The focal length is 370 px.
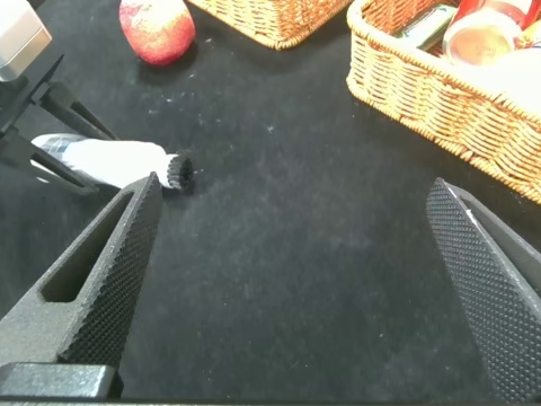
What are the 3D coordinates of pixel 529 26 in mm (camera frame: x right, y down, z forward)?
(188, -128, 266)

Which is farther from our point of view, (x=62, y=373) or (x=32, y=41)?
(x=32, y=41)

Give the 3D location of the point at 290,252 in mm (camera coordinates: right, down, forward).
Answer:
(14, 35, 262)

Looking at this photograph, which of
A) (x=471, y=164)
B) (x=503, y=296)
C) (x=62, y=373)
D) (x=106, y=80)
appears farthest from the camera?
(x=106, y=80)

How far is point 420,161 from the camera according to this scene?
0.281 metres

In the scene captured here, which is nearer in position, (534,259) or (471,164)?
(534,259)

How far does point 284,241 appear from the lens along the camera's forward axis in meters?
0.267

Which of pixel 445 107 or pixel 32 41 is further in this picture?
pixel 445 107

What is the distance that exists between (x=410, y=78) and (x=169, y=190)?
0.678 ft

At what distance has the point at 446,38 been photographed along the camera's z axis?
0.954ft

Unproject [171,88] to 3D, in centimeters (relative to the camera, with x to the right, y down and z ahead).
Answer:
(-10.1, -11.7, 37.4)

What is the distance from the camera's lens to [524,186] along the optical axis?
0.816 ft

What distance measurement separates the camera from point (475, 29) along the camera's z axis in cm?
27.1

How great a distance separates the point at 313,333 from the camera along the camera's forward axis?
231 mm

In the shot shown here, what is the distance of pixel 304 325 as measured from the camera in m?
0.234

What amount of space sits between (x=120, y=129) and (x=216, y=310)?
0.213 m

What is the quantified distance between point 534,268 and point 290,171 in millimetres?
217

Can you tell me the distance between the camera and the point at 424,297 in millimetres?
230

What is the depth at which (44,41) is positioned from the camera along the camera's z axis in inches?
8.57

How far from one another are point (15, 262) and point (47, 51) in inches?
6.73

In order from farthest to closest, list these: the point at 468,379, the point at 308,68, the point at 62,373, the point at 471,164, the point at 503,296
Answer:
the point at 308,68 → the point at 471,164 → the point at 468,379 → the point at 503,296 → the point at 62,373

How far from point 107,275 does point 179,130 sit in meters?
0.272

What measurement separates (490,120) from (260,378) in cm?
21.8
